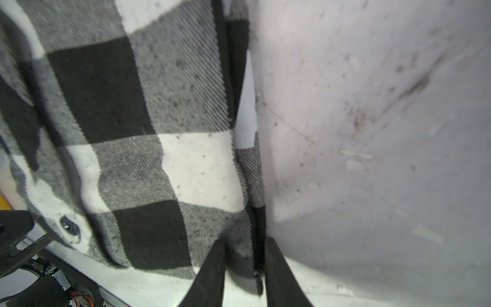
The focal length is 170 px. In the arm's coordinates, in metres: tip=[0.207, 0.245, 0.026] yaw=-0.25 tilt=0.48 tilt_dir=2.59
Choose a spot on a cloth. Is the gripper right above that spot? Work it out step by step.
Cloth: at (121, 76)
Going straight down, the gripper lands at: (241, 247)
Error right in the picture ≈ -0.046 m
Error up in the picture ≈ 0.081 m
Picture right, in the arm's axes = (cos(yaw), sin(yaw)) = (cos(-0.25), sin(-0.25)) = (0.969, -0.247)
Picture up, in the arm's axes = (-sin(yaw), cos(yaw)) = (0.247, 0.969)
Move = error right × picture right + error up × picture up = -0.046 × (0.969, -0.247) + 0.081 × (0.247, 0.969) = (-0.025, 0.090) m
Goal = tip + move = (0.207, 0.245) + (-0.025, 0.090) = (0.182, 0.335) m
Distance to move = √((-0.025)² + 0.090²) = 0.093 m
Lined up (within 0.02 m)? 0.093 ≥ 0.02, so no
